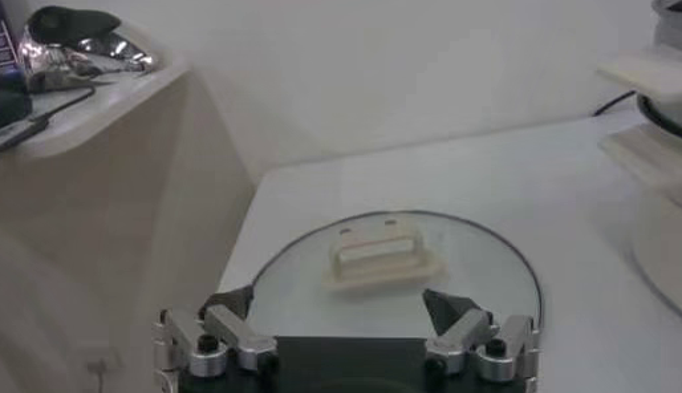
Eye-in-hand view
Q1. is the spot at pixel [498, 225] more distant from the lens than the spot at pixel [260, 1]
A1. No

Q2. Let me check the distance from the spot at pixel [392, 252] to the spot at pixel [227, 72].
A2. 431 millimeters

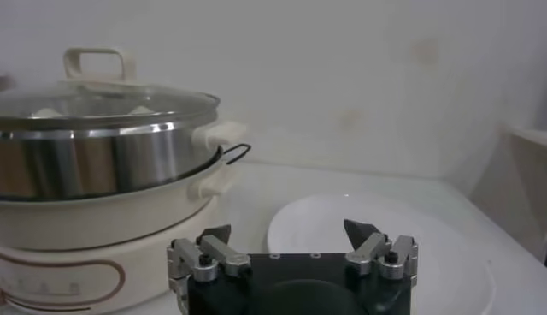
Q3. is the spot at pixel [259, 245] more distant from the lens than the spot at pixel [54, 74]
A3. No

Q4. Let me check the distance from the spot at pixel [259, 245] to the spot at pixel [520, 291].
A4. 372 millimeters

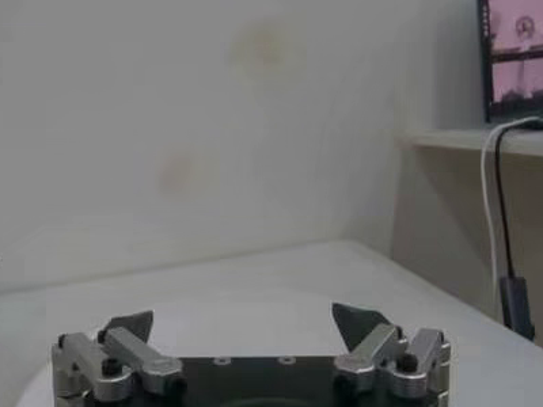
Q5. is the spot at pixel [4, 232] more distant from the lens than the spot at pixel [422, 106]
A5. No

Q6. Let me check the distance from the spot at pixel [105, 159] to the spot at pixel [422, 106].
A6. 529 millimeters

